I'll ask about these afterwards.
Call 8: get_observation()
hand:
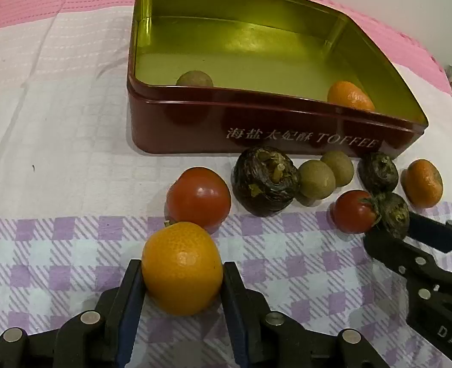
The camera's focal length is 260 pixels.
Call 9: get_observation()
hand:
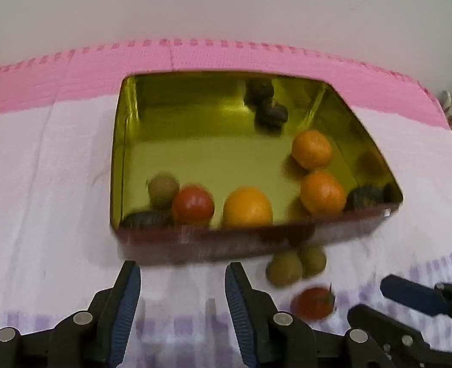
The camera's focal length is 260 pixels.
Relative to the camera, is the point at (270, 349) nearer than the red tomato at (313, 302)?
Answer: Yes
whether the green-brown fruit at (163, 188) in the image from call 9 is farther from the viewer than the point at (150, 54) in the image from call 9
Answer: No
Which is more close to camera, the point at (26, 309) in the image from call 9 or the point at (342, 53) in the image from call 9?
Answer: The point at (26, 309) in the image from call 9
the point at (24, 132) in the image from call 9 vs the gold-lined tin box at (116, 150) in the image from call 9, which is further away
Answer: The point at (24, 132) in the image from call 9
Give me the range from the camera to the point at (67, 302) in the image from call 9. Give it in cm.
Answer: 14.9 cm
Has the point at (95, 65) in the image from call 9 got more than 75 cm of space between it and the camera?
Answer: No
